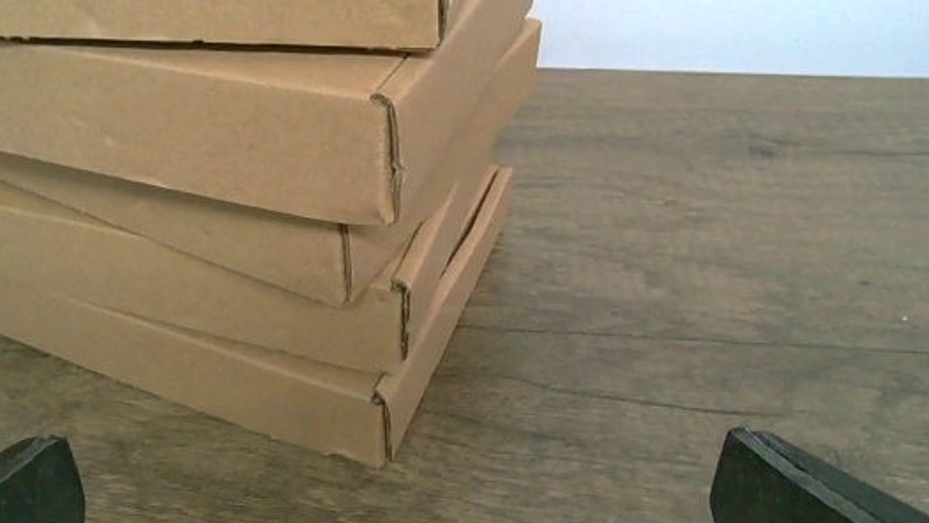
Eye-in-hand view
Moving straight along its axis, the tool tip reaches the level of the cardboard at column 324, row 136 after 65 mm.
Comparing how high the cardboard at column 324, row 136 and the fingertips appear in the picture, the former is higher.
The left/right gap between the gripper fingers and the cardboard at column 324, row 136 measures 15 mm left.
